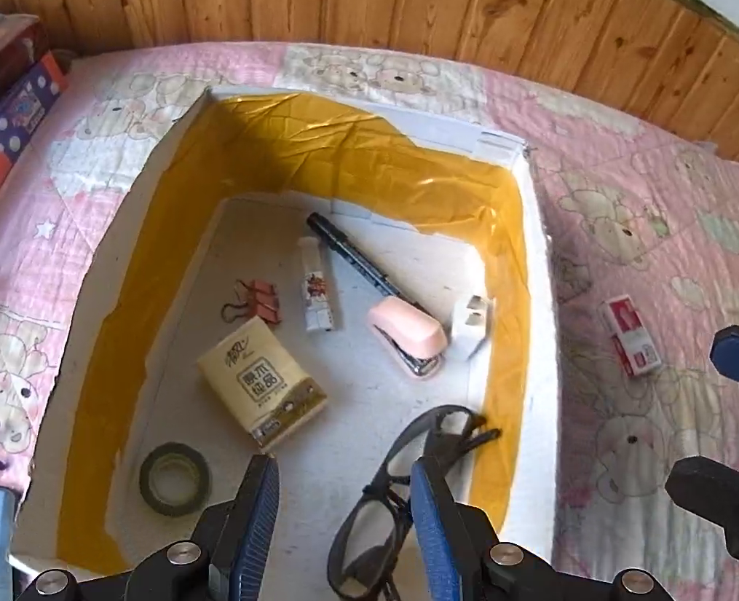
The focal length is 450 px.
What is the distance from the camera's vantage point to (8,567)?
18.9cm

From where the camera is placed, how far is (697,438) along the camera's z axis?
1.017 feet

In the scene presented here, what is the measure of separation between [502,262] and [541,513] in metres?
0.176

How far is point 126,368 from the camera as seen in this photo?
0.234 metres

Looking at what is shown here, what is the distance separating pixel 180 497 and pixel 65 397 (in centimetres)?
10.7

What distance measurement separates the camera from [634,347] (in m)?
0.332

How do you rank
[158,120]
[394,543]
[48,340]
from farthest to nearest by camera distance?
[158,120]
[48,340]
[394,543]

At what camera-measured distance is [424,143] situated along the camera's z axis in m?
0.293

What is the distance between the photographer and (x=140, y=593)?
0.057 m

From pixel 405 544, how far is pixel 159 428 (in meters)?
0.177

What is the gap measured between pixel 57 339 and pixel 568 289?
0.422 meters

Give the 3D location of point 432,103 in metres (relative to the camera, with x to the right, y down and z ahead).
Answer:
(0.073, -0.223, 0.472)

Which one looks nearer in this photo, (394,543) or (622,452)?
(394,543)

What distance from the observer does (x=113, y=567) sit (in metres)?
0.187

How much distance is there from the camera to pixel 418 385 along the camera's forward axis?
0.997 ft

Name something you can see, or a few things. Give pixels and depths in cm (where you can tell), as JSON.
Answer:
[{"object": "black glasses", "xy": [398, 511]}, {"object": "yellow-lined box", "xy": [536, 336], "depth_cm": 21.9}]

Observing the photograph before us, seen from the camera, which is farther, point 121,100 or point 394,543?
point 121,100

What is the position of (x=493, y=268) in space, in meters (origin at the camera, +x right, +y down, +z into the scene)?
(0.090, -0.024, 0.318)
